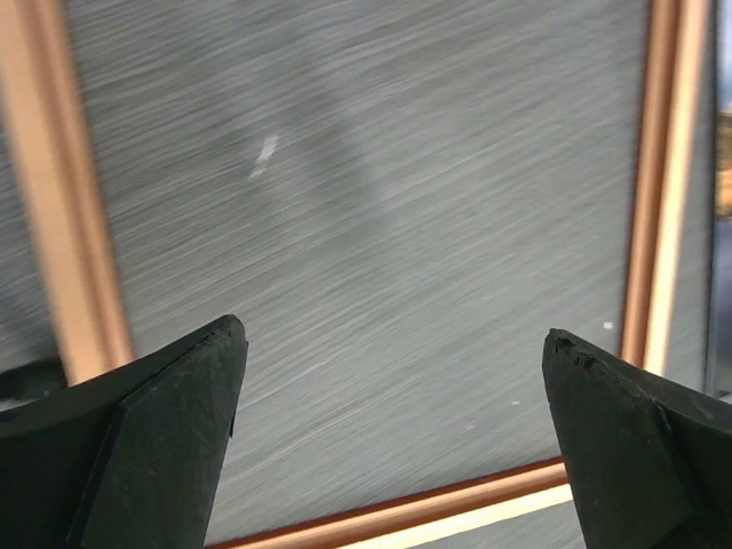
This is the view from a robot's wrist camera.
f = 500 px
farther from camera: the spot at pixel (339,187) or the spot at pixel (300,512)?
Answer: the spot at pixel (300,512)
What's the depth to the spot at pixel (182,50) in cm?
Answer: approx. 22.2 cm
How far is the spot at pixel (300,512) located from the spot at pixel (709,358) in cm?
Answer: approx. 30.7 cm
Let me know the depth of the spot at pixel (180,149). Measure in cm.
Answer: approx. 23.2 cm
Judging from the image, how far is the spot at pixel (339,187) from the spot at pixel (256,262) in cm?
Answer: approx. 5.6 cm
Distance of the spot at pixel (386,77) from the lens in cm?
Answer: approx. 24.4 cm
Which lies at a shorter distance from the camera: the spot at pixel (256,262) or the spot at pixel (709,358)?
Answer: the spot at pixel (256,262)
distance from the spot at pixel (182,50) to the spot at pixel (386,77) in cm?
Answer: approx. 9.3 cm
